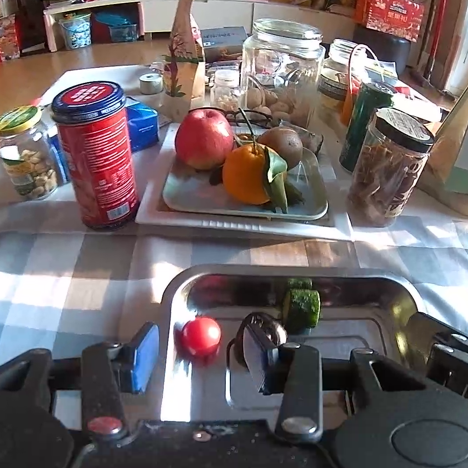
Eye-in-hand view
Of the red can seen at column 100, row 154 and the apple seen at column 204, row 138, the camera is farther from the apple.
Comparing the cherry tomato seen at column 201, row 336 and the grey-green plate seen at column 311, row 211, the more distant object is the grey-green plate.
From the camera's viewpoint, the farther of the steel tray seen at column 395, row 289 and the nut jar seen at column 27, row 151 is the nut jar.
